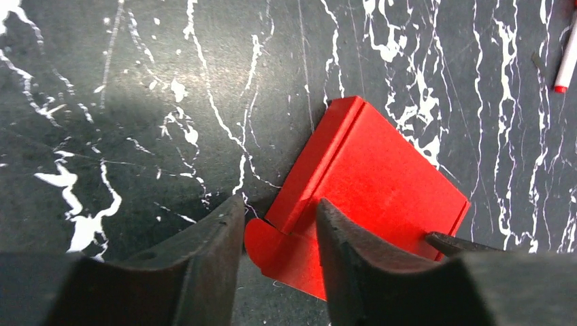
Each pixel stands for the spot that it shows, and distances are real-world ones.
how far pixel (416, 83) from pixel (561, 85)
Round it. Don't use digits.

seven inches

how far pixel (31, 64) from pixel (298, 97)
Round it. Don't use digits.

five inches

how far pixel (505, 169) from pixel (150, 206)
Round it. Don't use digits.

twelve inches

Depth of pixel (561, 85) minus depth of pixel (150, 206)? Round it. Don't use digits.

five inches

How far does pixel (50, 144) lie from the point of view of this shot? Round it. Don't use digits.

five inches

